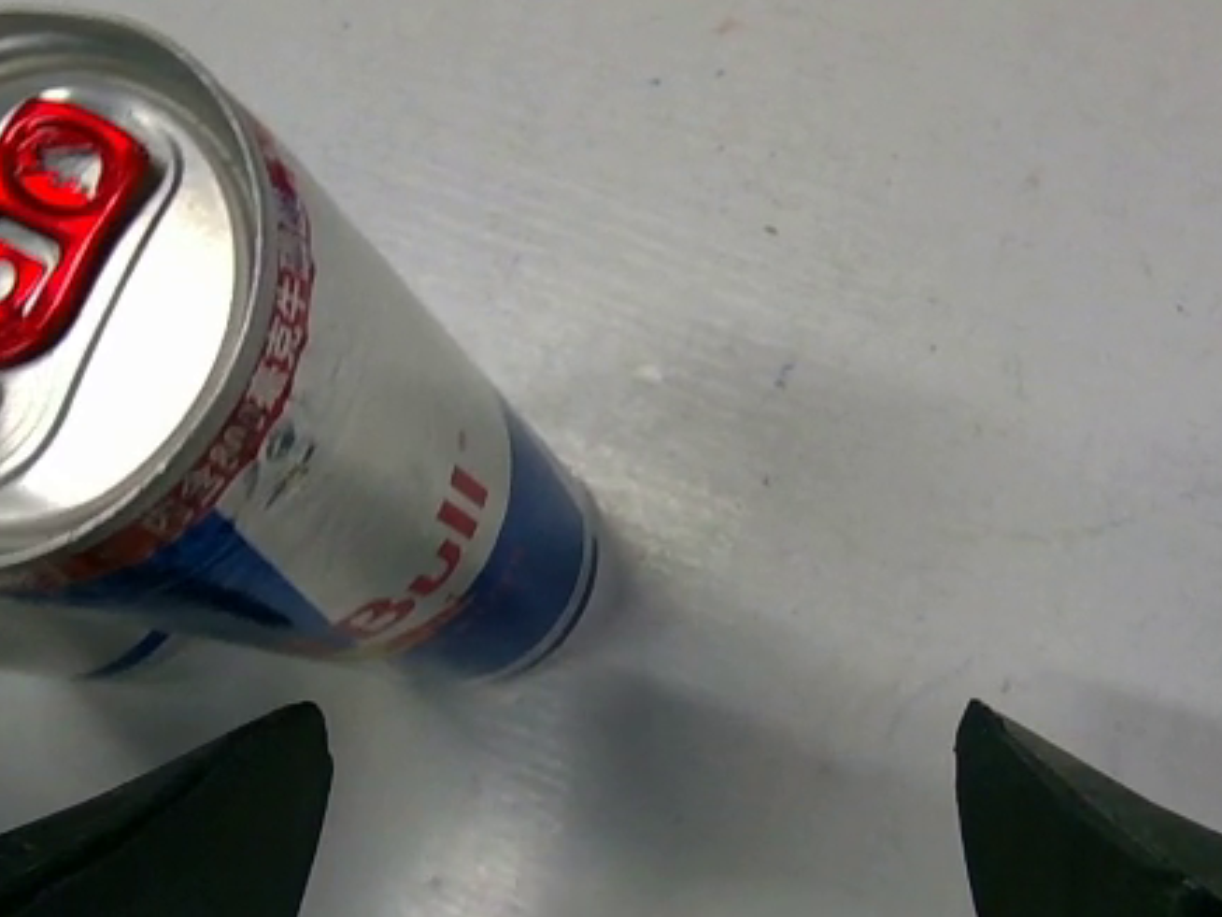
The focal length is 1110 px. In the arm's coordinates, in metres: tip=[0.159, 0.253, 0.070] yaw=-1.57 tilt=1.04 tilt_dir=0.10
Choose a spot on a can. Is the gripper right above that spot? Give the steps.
Can: at (88, 357)
Where the gripper would land: (709, 750)
Gap right in the picture ~ -0.034 m
Gap up in the picture ~ 0.030 m
Picture right, in the arm's axes = (cos(yaw), sin(yaw)) = (cos(-1.57), sin(-1.57)) = (0.001, -1.000)
Picture up, in the arm's axes = (-sin(yaw), cos(yaw)) = (1.000, 0.001)
Move = gap right * picture right + gap up * picture up = -0.034 * (0.001, -1.000) + 0.030 * (1.000, 0.001) = (0.030, 0.034) m
New position = tip + move = (0.159, 0.253) + (0.030, 0.034) = (0.189, 0.287) m
Length of the move = sqrt(0.030**2 + 0.034**2) = 0.045 m
Lined up (within 0.02 m)? 0.045 >= 0.02, so no
